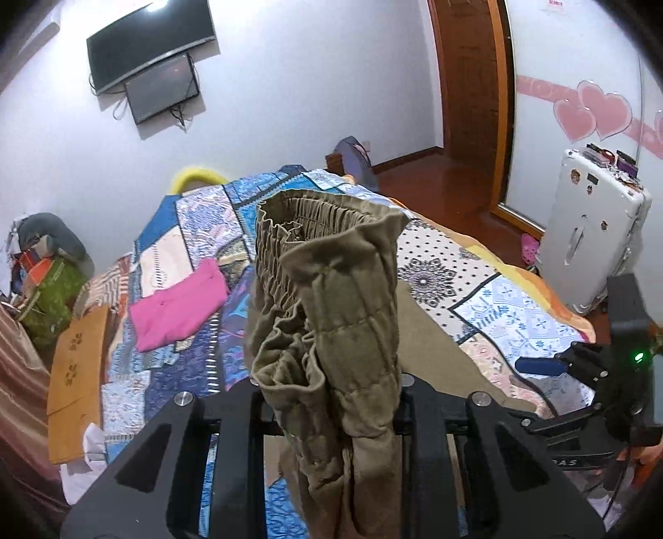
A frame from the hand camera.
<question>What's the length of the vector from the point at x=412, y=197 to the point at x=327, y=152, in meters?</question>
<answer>About 0.671 m</answer>
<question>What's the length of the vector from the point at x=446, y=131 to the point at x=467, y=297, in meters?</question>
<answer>About 2.224 m</answer>
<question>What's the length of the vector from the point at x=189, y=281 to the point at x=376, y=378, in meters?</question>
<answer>About 0.577 m</answer>
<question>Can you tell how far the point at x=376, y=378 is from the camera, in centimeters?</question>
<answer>About 6.6 cm</answer>
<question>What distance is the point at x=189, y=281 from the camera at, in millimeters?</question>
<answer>About 528 mm</answer>
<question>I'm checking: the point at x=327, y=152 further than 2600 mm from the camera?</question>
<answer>No</answer>
